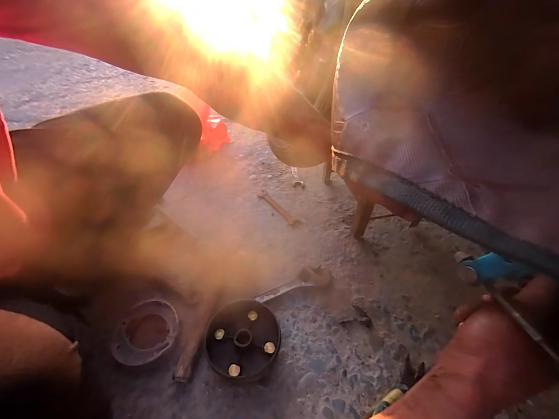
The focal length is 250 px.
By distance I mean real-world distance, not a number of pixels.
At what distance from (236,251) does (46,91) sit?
1.67 meters

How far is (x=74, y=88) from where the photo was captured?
1.51 metres

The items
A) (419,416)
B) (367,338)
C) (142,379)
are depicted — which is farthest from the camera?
(367,338)

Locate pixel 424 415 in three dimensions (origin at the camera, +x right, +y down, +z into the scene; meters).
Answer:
(0.106, 0.151, 0.183)

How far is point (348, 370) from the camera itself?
0.47 metres

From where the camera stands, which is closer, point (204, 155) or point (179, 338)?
point (179, 338)

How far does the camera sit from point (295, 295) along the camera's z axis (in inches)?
22.30

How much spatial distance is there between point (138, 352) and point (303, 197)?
1.907 ft

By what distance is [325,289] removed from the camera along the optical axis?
1.897 ft

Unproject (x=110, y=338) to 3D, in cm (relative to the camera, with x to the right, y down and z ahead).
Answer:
(-32.0, 24.5, 47.4)

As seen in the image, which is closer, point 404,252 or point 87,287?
point 87,287

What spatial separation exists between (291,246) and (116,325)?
1.380 ft

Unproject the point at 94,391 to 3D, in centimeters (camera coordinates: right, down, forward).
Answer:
(-31.7, 31.3, 42.8)

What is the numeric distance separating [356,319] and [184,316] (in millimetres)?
366

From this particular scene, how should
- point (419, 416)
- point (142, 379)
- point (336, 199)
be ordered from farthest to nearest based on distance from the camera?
point (336, 199), point (142, 379), point (419, 416)

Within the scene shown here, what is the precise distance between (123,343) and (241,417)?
25.6 cm

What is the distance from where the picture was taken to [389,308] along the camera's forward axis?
55.5 centimetres

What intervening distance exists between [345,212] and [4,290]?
797 mm

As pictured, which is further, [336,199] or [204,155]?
[204,155]

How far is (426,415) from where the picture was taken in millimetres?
182

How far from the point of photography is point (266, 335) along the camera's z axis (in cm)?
48.2

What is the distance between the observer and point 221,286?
567 millimetres

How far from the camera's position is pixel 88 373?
1.433 feet
